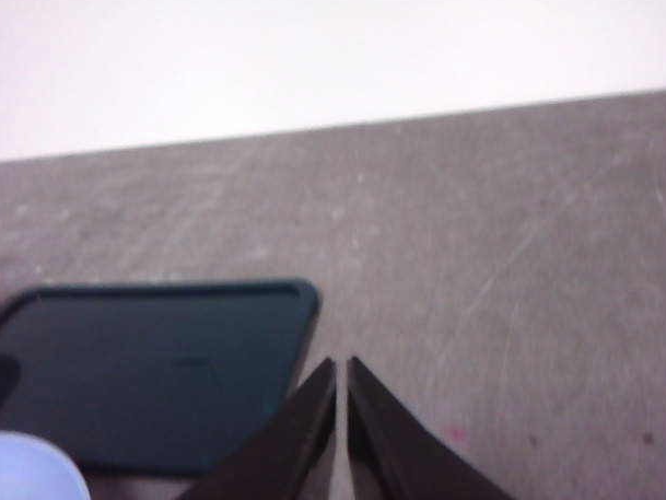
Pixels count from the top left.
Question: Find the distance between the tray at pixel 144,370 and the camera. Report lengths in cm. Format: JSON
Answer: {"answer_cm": 32.0}

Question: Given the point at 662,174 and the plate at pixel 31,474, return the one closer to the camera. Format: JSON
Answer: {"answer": "plate at pixel 31,474"}

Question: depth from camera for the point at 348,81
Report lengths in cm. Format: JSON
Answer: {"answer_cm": 68.7}

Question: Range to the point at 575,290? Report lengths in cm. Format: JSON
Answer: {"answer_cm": 33.4}

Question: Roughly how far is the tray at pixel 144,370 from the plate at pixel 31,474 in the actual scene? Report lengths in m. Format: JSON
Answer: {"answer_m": 0.087}

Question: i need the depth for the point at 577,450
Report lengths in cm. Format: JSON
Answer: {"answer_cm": 23.5}

